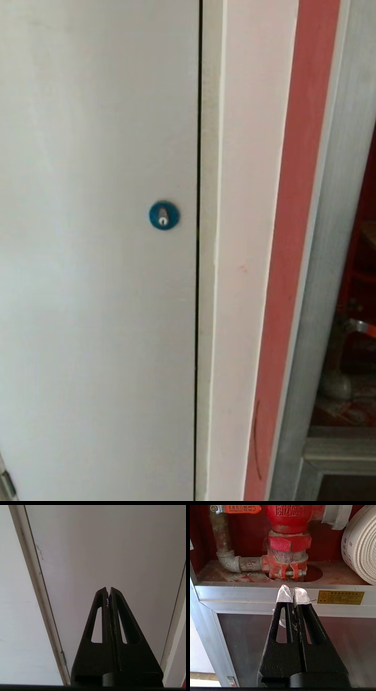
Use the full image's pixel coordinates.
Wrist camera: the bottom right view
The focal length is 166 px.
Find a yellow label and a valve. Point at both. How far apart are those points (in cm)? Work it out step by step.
Yellow label: pixel (340, 597), depth ≈ 34.6 cm
Valve: pixel (289, 544), depth ≈ 33.1 cm
Gap across the image ≈ 15.3 cm
Depth gap = 34.6 − 33.1 = 1.5 cm
Total distance = √(gap across the image² + depth gap²) = √(15.3² + 1.5²) = 15.4 cm
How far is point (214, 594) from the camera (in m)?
0.368
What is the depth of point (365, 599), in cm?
34.2
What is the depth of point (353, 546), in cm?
32.6
